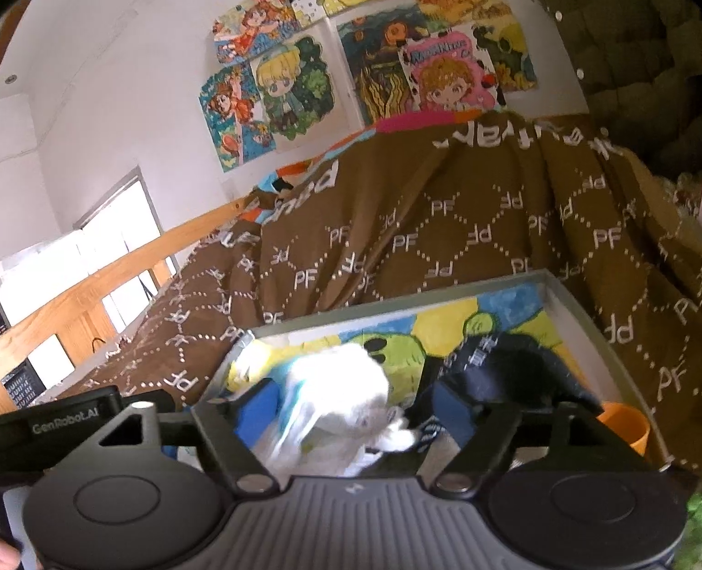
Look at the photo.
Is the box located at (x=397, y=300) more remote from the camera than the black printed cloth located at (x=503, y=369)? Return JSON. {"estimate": true}
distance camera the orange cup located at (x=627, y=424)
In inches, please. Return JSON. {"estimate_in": 5.1}
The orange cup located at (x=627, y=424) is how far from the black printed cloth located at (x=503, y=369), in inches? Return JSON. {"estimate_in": 3.5}
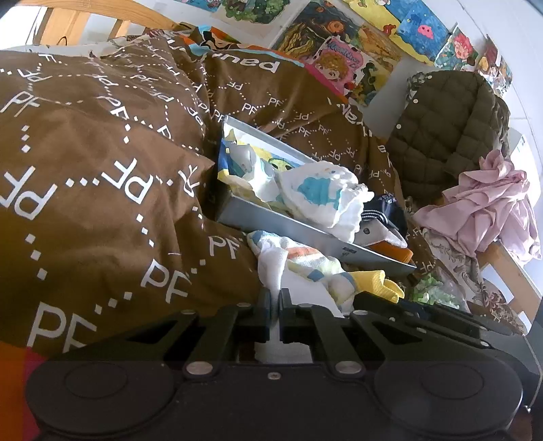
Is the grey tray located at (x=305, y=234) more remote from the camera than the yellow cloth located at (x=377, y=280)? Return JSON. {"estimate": true}
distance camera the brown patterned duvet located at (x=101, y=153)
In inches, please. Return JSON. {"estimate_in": 4.8}
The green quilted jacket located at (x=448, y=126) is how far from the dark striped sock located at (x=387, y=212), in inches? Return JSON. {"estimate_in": 27.3}
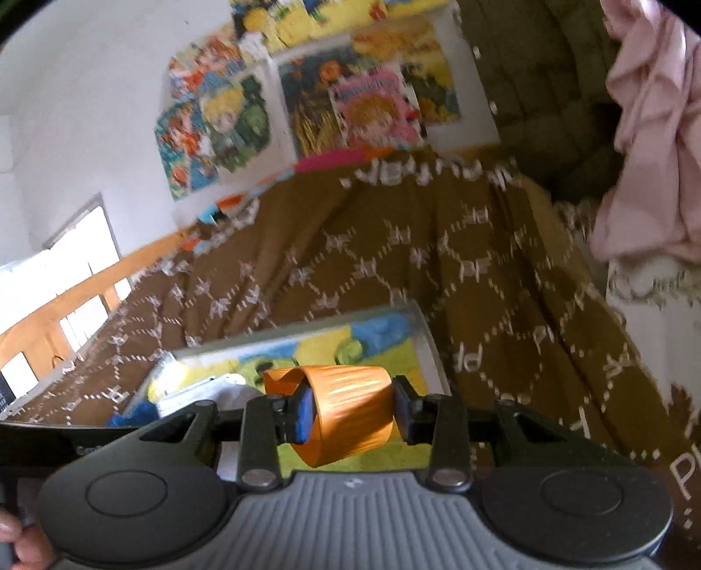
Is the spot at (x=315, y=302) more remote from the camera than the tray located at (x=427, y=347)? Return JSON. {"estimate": true}
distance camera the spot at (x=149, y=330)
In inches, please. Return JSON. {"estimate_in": 18.9}
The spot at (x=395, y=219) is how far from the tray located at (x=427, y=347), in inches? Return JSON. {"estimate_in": 9.5}
